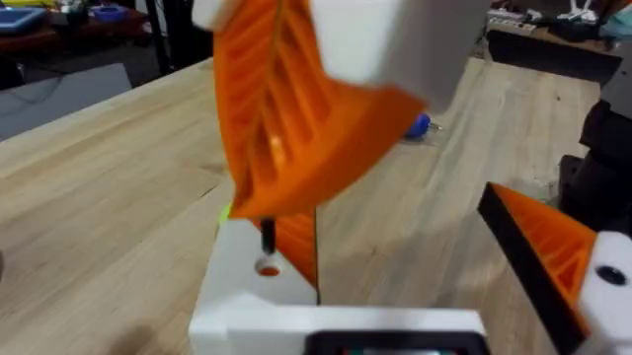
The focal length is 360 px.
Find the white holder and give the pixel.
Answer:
[259, 297]

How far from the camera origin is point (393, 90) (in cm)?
7.8

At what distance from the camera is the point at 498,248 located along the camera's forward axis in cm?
38.9

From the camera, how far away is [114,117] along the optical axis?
57.7 cm

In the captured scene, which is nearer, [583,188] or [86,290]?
[86,290]

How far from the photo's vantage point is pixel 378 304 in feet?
1.075

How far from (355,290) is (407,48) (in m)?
0.295

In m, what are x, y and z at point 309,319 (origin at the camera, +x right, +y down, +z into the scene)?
(-0.001, 0.037, 0.097)

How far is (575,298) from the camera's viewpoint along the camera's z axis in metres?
0.105

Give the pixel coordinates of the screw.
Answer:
(268, 235)

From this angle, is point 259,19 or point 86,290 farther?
point 86,290

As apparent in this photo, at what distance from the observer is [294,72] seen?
3.97 inches

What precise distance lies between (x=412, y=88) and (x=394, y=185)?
0.397 meters

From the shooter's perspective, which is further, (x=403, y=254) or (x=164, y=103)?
(x=164, y=103)

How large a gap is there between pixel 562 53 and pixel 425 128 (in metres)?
1.772

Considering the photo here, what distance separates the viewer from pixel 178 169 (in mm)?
477

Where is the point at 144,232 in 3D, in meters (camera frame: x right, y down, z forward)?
(-0.180, 0.055, 0.385)

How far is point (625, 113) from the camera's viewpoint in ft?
1.115

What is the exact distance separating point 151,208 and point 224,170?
4.13 inches
